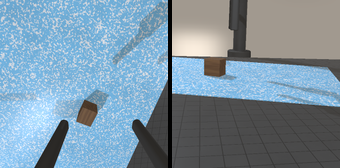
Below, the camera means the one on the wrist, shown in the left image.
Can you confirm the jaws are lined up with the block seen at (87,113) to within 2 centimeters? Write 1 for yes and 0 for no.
0

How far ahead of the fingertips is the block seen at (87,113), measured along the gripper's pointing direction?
It's 2.9 inches.

